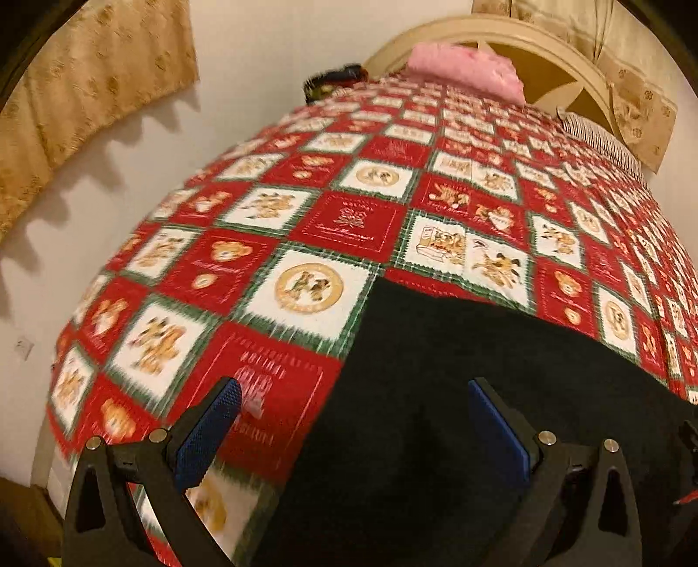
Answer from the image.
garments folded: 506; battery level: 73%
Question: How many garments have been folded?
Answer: 506 garments

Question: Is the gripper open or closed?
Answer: It is open.

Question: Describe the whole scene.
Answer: A bed with a curved headboard is covered in a red, white and green patchwork-patterned cover with teddy bear pictures, and a pink pillow rests near the headboard. A black cloth lies at the near end of the bed, in front of the gripper's two blue-padded fingers. Patterned tan curtains hang by the pale walls.

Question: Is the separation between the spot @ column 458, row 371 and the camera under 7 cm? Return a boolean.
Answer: false

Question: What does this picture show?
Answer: It shows a gripper reaching toward a black cloth on a bed with a red and white teddy bear patterned cover.

